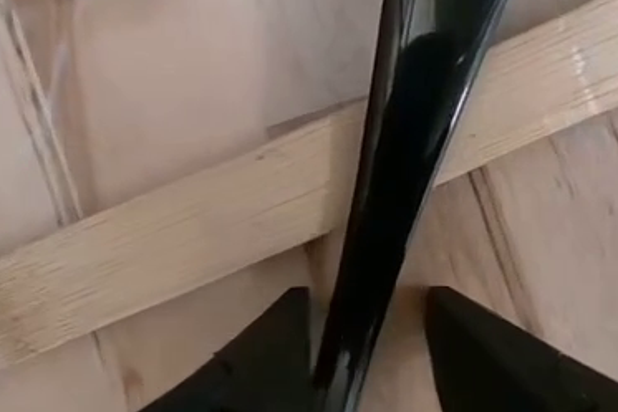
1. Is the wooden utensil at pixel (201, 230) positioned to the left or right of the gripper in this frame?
I'd say left.
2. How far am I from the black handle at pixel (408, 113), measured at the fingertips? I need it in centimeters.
I estimate 4.1 cm.
